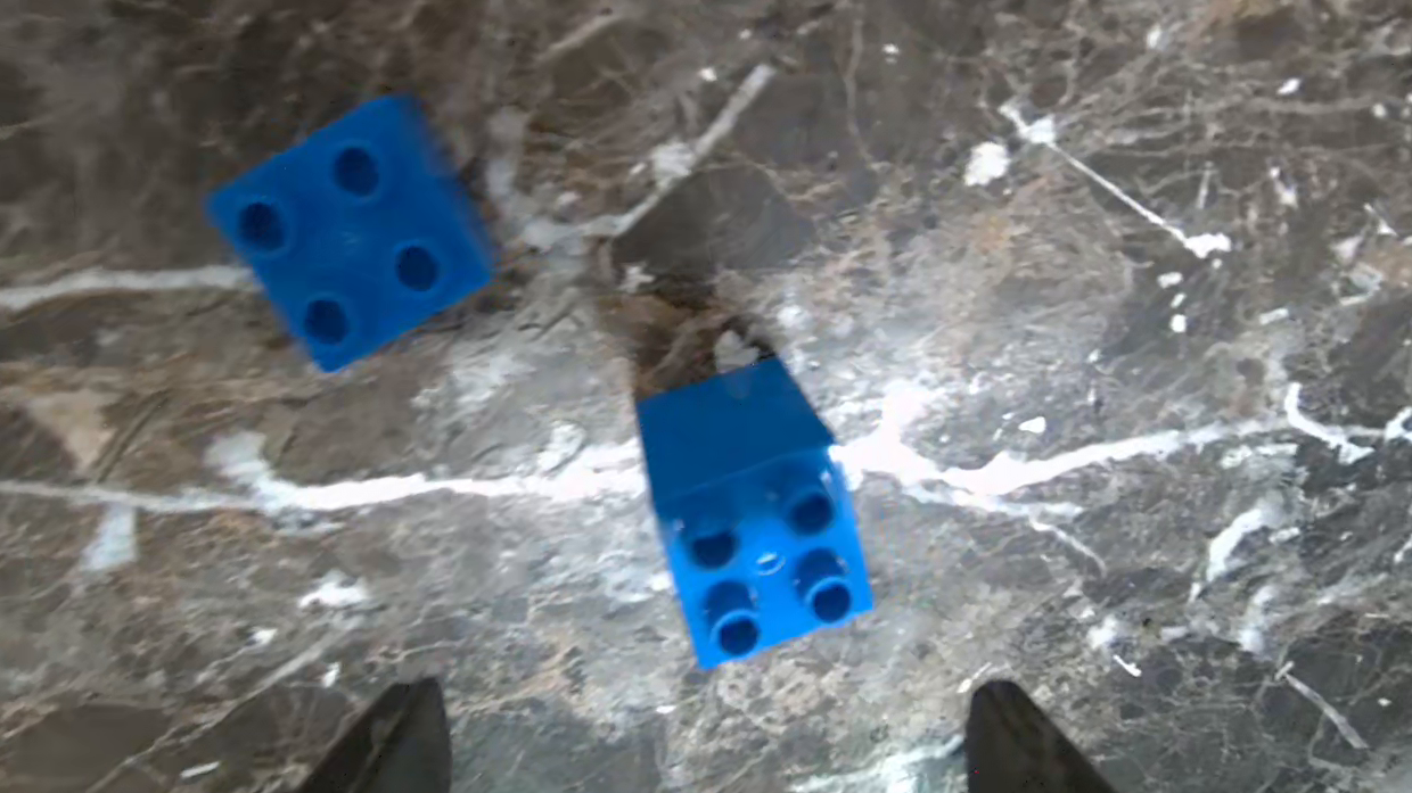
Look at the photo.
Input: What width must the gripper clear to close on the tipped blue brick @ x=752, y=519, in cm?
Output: 3.1 cm.
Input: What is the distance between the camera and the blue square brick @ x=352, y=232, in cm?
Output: 12.1 cm.
